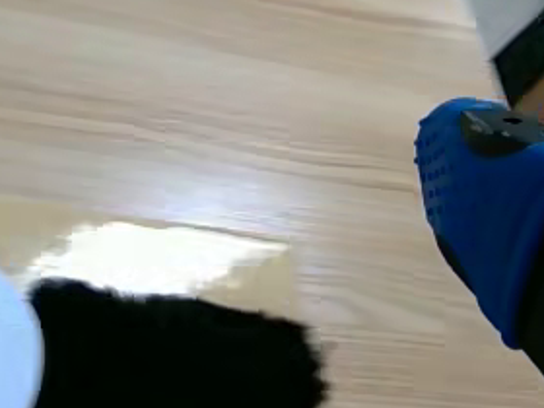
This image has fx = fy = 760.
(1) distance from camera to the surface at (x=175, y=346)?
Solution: Around 9.5 in.
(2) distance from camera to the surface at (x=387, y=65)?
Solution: Around 20.5 in.
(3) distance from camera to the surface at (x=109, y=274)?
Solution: Around 9.9 in.
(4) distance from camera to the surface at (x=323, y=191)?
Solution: Around 17.4 in.
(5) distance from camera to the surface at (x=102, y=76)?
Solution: Around 16.7 in.
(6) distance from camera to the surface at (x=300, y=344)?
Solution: Around 10.1 in.
